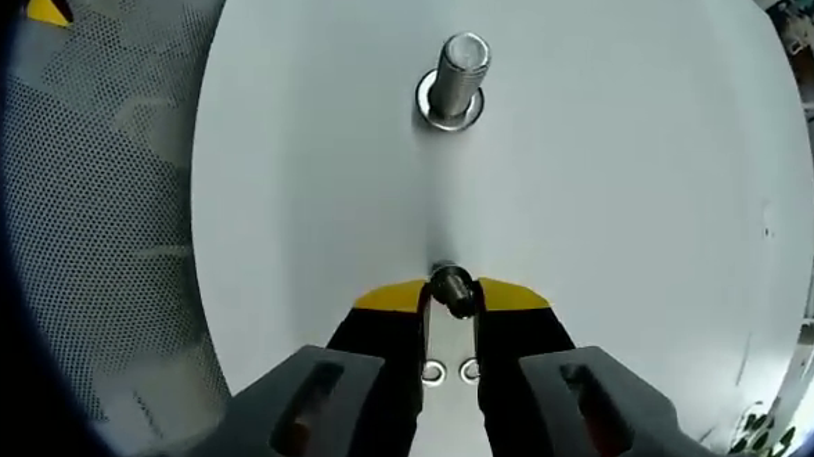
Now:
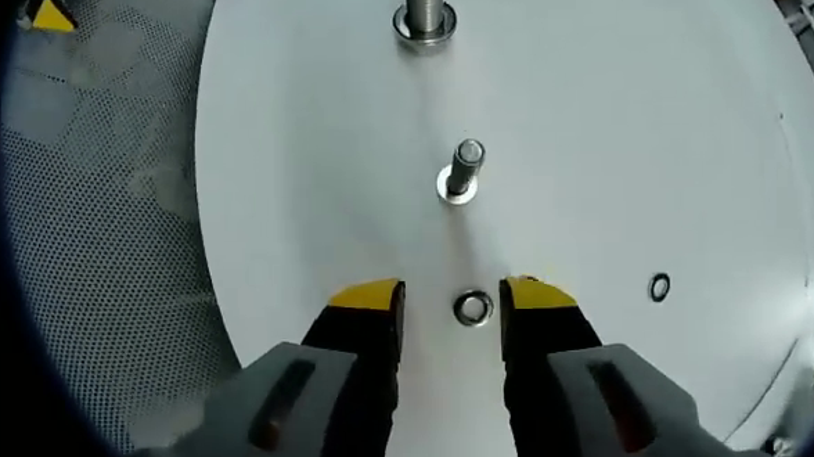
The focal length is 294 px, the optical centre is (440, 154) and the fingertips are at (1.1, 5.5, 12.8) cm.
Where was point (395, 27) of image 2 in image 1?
[416, 95]
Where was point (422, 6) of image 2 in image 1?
[451, 97]
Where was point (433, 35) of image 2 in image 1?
[454, 121]
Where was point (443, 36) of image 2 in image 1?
[464, 124]
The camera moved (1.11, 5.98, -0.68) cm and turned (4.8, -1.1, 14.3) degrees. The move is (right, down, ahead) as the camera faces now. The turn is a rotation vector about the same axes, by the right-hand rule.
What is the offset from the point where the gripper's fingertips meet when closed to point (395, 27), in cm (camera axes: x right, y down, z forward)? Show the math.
Match in image 1: (416, 95)
Lens distortion: too large to triangulate
Depth ≈ 15.4 cm
Right of the camera ≈ -2.6 cm
Down from the camera ≈ -7.2 cm
Offset = (right, down, depth) - fingertips = (-2.6, -7.2, 15.4) - (1.1, 5.5, 12.8) = (-3.7, -12.7, 2.6) cm
Between the fingers? no
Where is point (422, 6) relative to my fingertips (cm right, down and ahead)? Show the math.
Match in image 1: (451, 97)
Lens distortion: too large to triangulate
Depth ≈ 13.5 cm
Right of the camera ≈ -0.9 cm
Down from the camera ≈ -7.5 cm
Offset = (right, down, depth) - fingertips = (-0.9, -7.5, 13.5) - (1.1, 5.5, 12.8) = (-2.0, -13.0, 0.7) cm
Between the fingers? no
